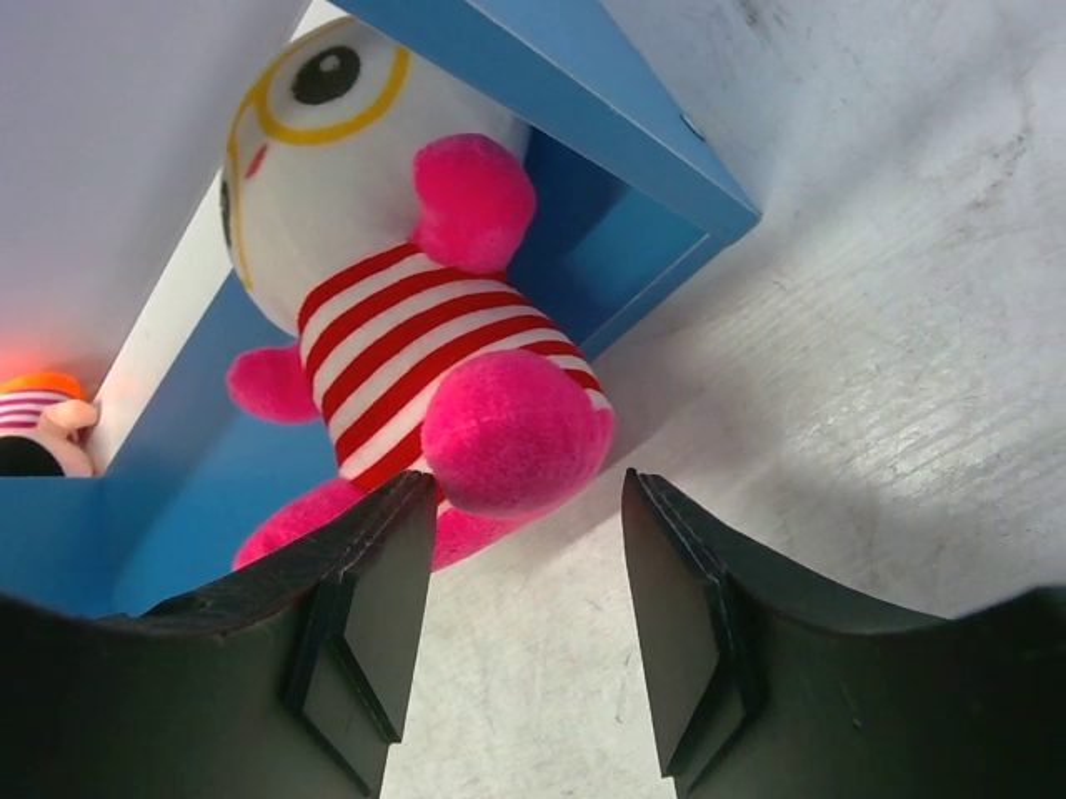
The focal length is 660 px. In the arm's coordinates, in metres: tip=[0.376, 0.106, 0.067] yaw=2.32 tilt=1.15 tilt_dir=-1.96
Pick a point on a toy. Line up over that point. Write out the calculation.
Toy: pixel (378, 200)
Where the gripper would land: (516, 479)
Offset right in the image ≈ -0.044 m
Offset up in the image ≈ 0.076 m
Image right, in the arm's axes = (cos(yaw), sin(yaw)) = (cos(2.32), sin(2.32)) = (-0.681, 0.732)
Image up, in the arm's axes = (-sin(yaw), cos(yaw)) = (-0.732, -0.681)
Move = offset right × image right + offset up × image up = -0.044 × (-0.681, 0.732) + 0.076 × (-0.732, -0.681) = (-0.026, -0.084) m
Target = tip + move = (0.376, 0.106) + (-0.026, -0.084) = (0.350, 0.022) m
Length of the move = √((-0.026)² + (-0.084)²) = 0.088 m
Lined up before moving (within 0.02 m)? 0.088 ≥ 0.02, so no
